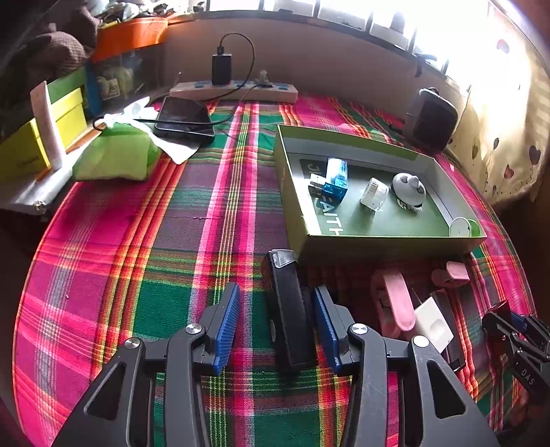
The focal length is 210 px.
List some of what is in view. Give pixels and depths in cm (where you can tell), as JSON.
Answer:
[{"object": "phone", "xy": [184, 119]}, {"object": "green box", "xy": [378, 241], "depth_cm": 12.3}]

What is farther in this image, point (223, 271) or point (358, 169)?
point (358, 169)

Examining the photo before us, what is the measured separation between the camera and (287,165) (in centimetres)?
15.6

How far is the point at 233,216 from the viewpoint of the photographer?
0.163 metres

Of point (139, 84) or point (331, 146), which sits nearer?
point (331, 146)

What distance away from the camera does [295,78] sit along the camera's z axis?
43.6 centimetres

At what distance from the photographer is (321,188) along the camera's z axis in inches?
7.37

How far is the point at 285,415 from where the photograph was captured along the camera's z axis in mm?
84

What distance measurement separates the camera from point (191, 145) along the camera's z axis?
0.209 meters

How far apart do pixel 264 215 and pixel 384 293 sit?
0.352 ft

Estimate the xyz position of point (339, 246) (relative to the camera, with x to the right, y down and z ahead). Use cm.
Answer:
(3.9, 0.8, 12.4)

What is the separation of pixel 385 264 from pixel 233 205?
133mm

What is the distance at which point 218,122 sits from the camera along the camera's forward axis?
24.1 centimetres

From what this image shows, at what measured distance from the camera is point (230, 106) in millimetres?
317

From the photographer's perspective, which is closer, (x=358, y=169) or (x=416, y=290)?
(x=416, y=290)

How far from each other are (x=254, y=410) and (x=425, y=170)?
0.351 metres

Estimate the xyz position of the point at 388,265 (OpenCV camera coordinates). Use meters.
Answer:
(0.092, 0.026, 0.152)

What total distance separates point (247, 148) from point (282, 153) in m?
0.064
